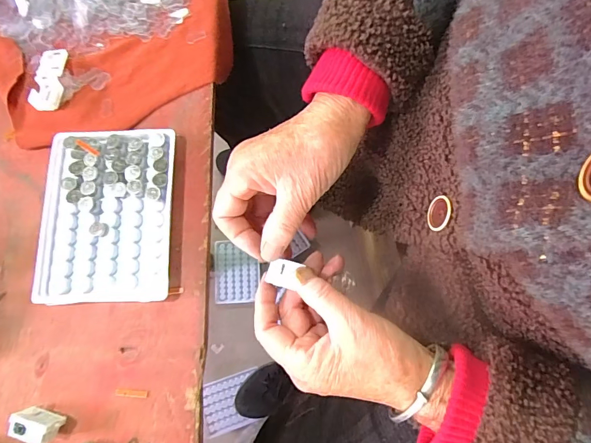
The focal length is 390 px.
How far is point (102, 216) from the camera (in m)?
0.287
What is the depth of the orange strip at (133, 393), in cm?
27.1
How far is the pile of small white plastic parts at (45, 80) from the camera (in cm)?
32.4
